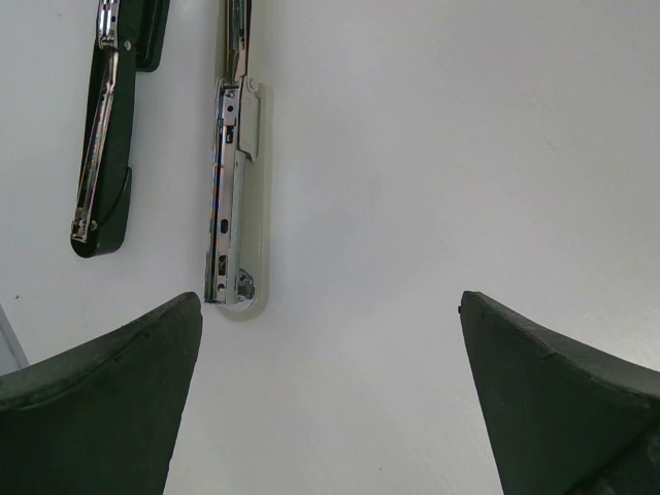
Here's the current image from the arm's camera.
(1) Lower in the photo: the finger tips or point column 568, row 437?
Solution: Point column 568, row 437 is lower in the photo.
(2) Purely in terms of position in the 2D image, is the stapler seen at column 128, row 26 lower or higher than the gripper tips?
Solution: The stapler seen at column 128, row 26 is higher in the 2D image.
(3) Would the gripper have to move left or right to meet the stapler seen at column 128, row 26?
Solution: Left!
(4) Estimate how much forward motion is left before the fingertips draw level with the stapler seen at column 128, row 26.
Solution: 8.4 inches along the approach axis.
